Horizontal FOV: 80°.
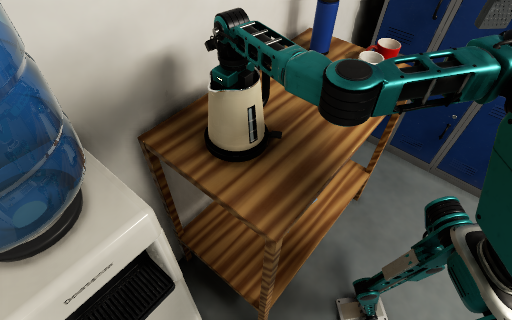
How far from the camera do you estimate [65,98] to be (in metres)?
0.66

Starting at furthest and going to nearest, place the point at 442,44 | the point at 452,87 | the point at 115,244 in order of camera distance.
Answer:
the point at 442,44
the point at 115,244
the point at 452,87

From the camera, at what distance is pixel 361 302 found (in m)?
1.02

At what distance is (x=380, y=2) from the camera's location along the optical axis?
188.9 cm

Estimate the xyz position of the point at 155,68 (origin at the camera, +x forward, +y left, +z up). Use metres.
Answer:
(0.810, 0.268, 0.244)

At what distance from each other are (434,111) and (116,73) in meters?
1.59

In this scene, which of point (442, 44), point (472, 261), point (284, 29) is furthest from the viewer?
point (442, 44)

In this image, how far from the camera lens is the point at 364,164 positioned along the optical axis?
1.94m

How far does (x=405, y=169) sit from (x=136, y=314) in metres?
1.73

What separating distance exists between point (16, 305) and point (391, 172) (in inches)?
74.27

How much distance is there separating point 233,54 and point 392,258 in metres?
1.36

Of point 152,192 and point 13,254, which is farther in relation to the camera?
point 152,192

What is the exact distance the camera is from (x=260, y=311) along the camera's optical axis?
1119 millimetres

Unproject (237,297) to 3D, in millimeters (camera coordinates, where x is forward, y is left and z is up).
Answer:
(1394, 85, -632)

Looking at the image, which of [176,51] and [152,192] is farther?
[152,192]

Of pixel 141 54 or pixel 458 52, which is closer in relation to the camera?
pixel 458 52

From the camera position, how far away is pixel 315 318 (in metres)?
1.34

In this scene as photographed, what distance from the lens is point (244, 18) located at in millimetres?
600

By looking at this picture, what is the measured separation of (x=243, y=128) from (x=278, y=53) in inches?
10.71

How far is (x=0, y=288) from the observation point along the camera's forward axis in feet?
1.53

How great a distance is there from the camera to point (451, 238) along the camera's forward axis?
0.68 metres

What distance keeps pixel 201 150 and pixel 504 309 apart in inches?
29.01

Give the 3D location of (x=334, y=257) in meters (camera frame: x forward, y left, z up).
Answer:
(1.529, -0.395, -0.491)
